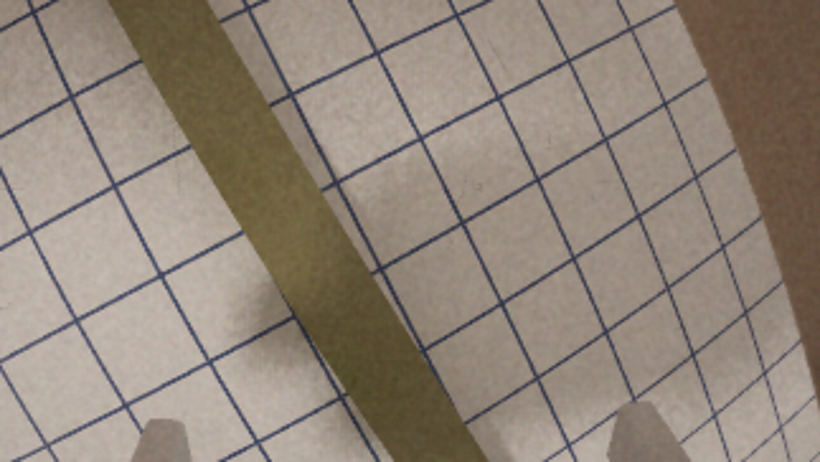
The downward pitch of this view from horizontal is 74 deg.
